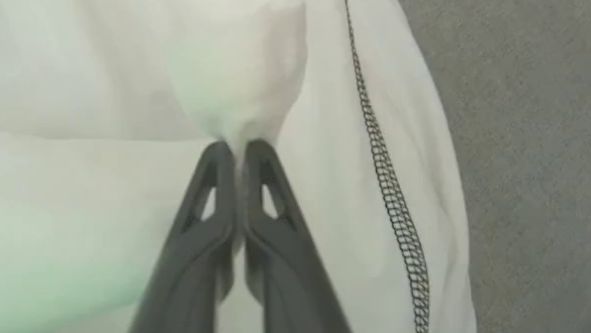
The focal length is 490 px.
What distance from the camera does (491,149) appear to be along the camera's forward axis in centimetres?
22.5

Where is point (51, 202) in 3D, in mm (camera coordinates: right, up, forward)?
(-74, -11, 146)

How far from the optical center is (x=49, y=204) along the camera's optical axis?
0.479 ft

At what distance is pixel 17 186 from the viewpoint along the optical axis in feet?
0.48

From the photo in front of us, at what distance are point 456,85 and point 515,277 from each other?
0.08 m

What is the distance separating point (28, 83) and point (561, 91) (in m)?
0.24

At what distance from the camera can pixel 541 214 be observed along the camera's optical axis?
0.742 ft

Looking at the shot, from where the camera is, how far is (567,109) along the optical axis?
247 mm

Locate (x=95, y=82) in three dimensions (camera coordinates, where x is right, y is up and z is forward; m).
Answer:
(-0.075, 0.030, 0.174)

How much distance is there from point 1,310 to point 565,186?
0.23 meters

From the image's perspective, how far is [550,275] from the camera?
0.725 ft

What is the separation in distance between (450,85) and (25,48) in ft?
0.60

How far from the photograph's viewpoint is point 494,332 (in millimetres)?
205

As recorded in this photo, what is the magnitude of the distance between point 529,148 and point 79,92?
0.645 ft

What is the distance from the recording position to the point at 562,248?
0.23 metres

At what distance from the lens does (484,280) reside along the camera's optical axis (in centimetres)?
20.8

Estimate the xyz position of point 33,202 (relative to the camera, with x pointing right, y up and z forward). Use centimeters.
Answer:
(-8.0, -1.1, 14.6)

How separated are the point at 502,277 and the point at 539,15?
13.9 cm
